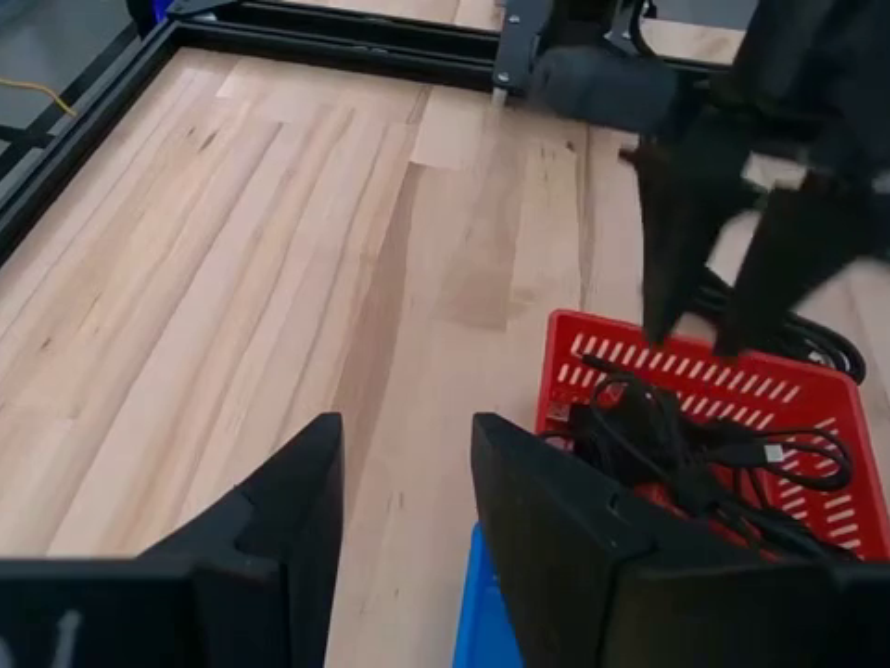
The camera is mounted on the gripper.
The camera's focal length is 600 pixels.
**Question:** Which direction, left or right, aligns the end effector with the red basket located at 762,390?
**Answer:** Right

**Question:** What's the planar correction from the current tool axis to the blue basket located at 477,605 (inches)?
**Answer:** Right by 1.4 inches, then down by 4.8 inches

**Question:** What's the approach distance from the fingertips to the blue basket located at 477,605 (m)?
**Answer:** Approximately 0.088 meters

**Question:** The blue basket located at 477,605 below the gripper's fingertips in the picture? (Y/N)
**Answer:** Y

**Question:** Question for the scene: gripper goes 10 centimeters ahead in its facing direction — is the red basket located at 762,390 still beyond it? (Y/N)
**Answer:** Y

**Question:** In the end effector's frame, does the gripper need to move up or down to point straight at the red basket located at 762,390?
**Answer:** Down

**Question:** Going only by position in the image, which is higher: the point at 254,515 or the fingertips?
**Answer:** The fingertips

